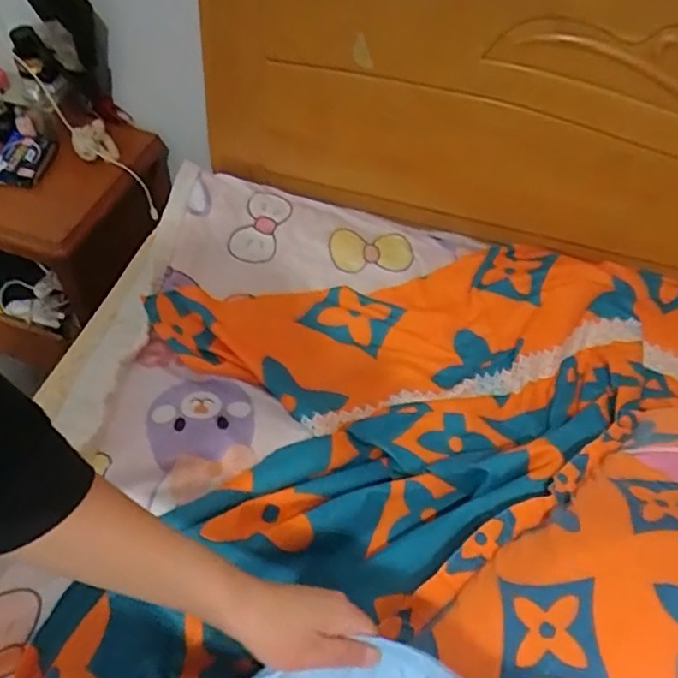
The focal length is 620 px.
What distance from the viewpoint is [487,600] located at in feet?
1.984

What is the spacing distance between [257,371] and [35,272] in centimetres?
64.3

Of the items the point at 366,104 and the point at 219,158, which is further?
the point at 219,158

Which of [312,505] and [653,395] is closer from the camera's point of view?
[312,505]

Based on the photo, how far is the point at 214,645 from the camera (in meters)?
0.648

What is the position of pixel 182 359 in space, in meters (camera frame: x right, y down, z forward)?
(-0.227, 0.031, 0.893)

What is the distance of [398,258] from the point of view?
3.614 ft

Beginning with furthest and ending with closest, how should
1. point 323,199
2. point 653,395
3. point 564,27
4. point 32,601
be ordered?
1. point 323,199
2. point 653,395
3. point 564,27
4. point 32,601

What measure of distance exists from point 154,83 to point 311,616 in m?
1.078

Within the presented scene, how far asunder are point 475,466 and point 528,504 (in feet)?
0.290

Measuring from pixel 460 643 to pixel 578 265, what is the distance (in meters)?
0.741

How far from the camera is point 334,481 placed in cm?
79.5

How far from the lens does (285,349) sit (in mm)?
952

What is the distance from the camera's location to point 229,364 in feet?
3.015

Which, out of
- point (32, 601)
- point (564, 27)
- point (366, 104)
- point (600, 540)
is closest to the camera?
point (600, 540)

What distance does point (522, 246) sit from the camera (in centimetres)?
112.5

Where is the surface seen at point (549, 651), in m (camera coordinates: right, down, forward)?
(0.184, 0.275, 0.544)

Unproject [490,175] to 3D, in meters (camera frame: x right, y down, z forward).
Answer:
(0.272, -0.294, 1.124)

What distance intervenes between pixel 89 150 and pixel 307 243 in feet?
1.659

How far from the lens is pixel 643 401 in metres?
0.911

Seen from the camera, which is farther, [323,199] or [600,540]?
[323,199]

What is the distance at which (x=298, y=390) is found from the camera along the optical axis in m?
0.913

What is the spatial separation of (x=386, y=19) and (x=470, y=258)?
0.426 m
